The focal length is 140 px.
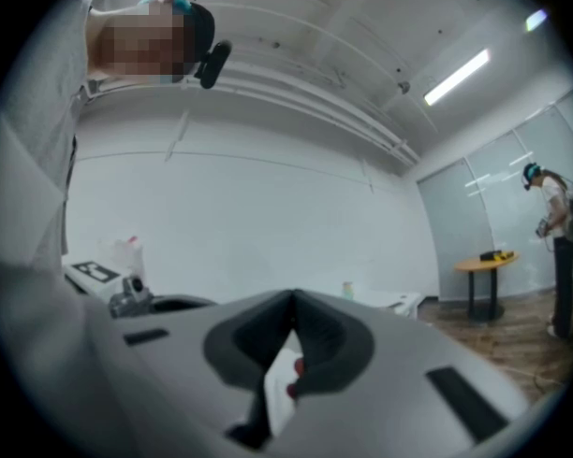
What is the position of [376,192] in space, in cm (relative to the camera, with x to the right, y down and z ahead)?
(139.7, -56.3, 190.0)

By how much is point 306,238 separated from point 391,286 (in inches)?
56.25

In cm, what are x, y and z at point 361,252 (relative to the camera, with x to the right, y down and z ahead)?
(85.4, 28.0, 147.7)

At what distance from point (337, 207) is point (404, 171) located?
93.24 inches

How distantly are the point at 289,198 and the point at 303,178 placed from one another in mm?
313

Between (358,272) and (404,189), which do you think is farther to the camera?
(404,189)

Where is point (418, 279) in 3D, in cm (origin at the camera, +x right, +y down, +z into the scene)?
(223.2, 91.2, 180.0)

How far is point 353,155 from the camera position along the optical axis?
1.941 m

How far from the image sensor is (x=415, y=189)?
2.168 meters

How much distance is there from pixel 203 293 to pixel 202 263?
0.696ft

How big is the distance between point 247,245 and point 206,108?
1702 millimetres

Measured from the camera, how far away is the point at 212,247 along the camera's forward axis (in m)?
0.973

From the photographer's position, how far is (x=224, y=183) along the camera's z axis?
111.1 cm

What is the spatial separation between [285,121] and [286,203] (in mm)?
1240

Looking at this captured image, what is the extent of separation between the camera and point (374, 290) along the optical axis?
1.432 meters

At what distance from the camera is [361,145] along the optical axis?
7.090ft

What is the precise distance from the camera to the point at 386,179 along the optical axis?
2149 millimetres

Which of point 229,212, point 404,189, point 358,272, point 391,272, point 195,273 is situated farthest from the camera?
point 404,189

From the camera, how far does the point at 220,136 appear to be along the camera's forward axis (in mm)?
1211

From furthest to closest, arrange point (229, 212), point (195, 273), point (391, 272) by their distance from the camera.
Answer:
point (391, 272)
point (229, 212)
point (195, 273)

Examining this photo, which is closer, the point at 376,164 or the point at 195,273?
the point at 195,273

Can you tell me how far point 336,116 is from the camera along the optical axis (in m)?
1.314

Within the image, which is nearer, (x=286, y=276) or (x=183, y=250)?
(x=183, y=250)
